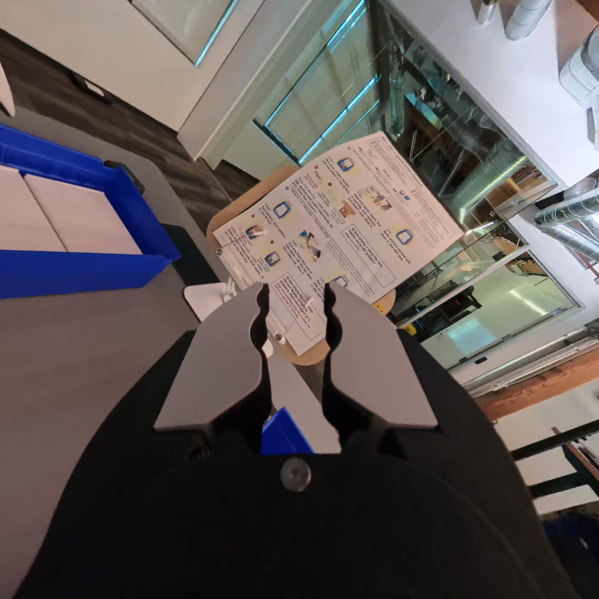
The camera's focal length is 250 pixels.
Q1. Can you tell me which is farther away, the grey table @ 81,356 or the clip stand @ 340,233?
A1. The clip stand

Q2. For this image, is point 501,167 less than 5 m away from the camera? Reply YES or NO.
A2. YES

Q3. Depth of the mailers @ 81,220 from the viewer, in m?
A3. 0.379 m

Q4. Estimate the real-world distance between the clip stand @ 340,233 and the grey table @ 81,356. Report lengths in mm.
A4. 428 mm

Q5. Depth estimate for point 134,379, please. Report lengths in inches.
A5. 14.1 in

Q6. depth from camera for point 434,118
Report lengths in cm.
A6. 370.2 cm

